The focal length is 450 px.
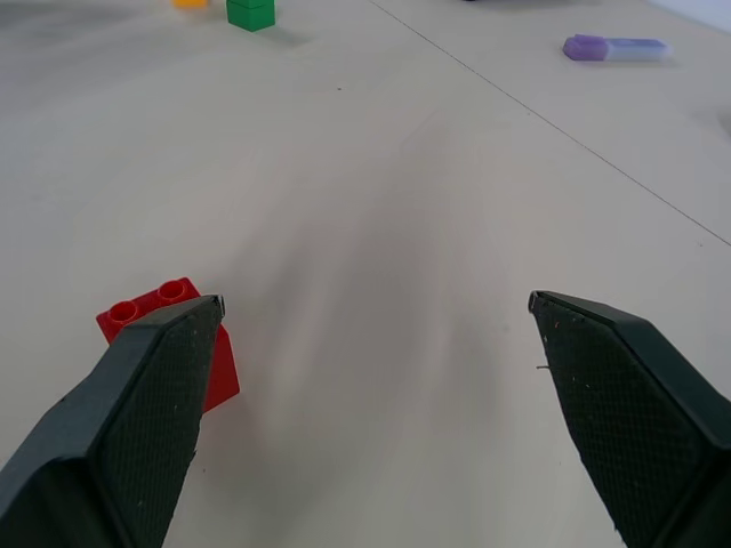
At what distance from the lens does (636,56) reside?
446 mm

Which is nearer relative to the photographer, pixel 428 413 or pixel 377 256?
pixel 428 413

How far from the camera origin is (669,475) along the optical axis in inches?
2.39

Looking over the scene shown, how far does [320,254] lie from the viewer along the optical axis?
226mm

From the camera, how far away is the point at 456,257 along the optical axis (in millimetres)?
232

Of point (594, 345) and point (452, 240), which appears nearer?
point (594, 345)

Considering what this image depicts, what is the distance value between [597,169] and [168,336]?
0.316m

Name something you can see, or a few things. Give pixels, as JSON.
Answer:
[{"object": "red cube", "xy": [154, 306]}, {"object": "orange cube", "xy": [191, 3]}]

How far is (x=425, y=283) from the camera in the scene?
218 mm

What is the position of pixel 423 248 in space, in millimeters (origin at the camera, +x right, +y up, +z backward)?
(34, 12, -235)

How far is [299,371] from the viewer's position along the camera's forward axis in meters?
0.180

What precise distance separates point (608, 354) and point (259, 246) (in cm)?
17.9

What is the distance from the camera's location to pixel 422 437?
0.161 m

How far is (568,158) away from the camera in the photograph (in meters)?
0.314

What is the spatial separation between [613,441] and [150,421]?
7.2 centimetres

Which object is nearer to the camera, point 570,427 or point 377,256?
point 570,427

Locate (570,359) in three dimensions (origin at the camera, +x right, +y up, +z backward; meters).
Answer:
(0.041, -0.017, -0.086)
